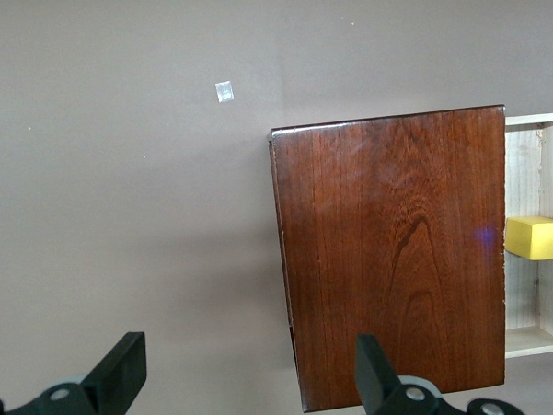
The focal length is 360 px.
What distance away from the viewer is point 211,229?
0.602m

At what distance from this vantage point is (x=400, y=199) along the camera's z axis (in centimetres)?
39.6

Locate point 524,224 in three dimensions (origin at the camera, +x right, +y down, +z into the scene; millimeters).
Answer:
(331, 23, 473)

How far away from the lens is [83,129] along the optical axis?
0.564 m

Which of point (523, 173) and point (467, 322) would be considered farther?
point (523, 173)

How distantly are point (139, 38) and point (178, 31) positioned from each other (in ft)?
0.199

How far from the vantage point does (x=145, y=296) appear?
615mm

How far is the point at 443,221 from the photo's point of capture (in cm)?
40.4

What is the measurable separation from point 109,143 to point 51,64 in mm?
145

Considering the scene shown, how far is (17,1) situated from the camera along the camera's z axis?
530mm

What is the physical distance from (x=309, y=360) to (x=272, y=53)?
1.475ft

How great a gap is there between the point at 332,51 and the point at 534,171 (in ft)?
1.128

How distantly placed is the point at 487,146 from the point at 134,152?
498mm

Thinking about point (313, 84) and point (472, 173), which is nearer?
point (472, 173)

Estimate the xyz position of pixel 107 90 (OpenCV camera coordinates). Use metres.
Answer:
(-0.267, -0.184, 0.557)

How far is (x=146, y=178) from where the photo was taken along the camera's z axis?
0.582m

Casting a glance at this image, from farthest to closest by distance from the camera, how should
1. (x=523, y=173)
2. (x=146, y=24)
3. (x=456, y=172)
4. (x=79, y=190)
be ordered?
(x=79, y=190) → (x=146, y=24) → (x=523, y=173) → (x=456, y=172)

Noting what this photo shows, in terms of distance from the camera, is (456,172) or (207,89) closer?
(456,172)

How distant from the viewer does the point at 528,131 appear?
0.490 m

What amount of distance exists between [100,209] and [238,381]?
0.391 m

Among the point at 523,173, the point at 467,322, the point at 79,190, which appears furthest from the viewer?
the point at 79,190

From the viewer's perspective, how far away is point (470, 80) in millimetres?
588

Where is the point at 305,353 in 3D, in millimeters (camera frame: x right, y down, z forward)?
(35, 173, 421)
